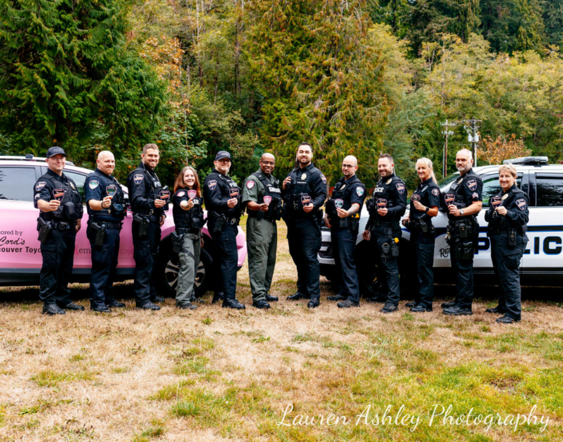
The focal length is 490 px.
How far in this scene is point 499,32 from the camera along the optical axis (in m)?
66.1

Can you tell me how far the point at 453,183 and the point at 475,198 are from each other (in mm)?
461

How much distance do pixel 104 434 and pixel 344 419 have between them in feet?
5.02

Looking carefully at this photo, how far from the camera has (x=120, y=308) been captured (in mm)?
6008

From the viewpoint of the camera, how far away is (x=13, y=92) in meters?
13.9

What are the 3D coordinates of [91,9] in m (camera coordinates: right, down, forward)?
(-5.90, -6.57, 15.09)

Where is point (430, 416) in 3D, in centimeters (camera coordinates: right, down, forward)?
(100, 132, 329)

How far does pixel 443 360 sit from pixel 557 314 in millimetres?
2614

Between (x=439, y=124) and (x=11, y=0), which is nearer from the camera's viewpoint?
(x=11, y=0)

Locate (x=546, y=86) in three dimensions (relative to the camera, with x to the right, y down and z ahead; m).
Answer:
(26.99, -13.70, 49.47)

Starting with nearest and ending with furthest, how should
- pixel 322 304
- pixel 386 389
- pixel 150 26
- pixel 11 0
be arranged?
pixel 386 389 → pixel 322 304 → pixel 11 0 → pixel 150 26

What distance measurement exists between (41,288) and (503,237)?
5343mm

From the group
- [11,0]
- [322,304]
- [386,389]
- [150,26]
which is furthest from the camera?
[150,26]

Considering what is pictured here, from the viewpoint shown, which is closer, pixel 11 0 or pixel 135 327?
pixel 135 327

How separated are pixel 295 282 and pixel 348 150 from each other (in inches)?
846

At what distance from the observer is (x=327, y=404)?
11.3 ft

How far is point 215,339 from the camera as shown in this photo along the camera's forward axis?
16.0 ft

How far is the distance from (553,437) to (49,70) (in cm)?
1520

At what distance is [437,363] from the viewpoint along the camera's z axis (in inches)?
167

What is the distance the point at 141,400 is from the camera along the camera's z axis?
11.4 ft

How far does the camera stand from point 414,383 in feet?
12.4

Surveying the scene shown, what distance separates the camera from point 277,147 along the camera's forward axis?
97.7 feet

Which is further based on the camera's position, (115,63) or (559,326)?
(115,63)
